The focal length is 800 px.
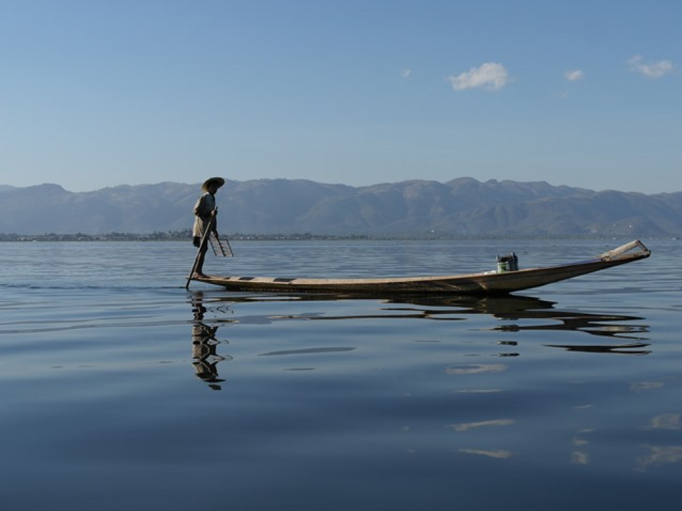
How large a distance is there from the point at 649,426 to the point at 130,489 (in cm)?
434

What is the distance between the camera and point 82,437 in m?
6.64

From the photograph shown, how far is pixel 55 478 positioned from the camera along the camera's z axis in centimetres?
555

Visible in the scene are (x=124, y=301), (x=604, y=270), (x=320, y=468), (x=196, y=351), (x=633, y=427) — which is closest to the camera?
(x=320, y=468)

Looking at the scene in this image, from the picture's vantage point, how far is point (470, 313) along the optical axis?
56.0 ft

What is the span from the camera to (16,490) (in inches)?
209

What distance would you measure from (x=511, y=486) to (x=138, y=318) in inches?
498

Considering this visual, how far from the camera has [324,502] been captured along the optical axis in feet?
16.7

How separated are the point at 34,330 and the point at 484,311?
9.22 meters

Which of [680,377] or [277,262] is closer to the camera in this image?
[680,377]

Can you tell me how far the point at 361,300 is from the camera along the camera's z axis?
68.3ft

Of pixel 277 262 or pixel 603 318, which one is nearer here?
pixel 603 318

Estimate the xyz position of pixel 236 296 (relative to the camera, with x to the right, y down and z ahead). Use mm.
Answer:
(-3019, 1190, 23000)

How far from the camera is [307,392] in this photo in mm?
8547

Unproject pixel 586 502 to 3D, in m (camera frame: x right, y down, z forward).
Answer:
(1.54, 1.56, 5.02)

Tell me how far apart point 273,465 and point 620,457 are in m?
2.57

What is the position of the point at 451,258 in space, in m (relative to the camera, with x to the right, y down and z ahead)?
(8.56, 0.24, 61.62)

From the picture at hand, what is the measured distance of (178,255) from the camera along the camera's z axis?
76562 mm

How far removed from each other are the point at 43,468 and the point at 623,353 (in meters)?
8.14

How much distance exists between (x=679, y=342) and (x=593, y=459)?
24.5ft

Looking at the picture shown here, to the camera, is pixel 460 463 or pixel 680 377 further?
pixel 680 377

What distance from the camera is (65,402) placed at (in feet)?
26.4

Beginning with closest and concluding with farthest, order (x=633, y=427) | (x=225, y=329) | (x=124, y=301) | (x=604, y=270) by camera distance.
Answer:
(x=633, y=427)
(x=225, y=329)
(x=124, y=301)
(x=604, y=270)
